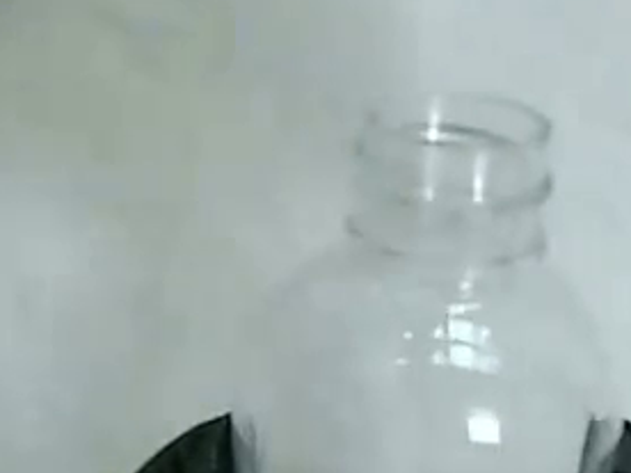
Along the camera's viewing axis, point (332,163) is 0.17 meters out.
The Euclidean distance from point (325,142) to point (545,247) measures 0.04 meters.
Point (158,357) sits 0.18 meters from the camera.
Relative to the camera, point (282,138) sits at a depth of 0.17 meters.
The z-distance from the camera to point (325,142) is 0.17 meters.
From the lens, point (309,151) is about 0.17 meters away.
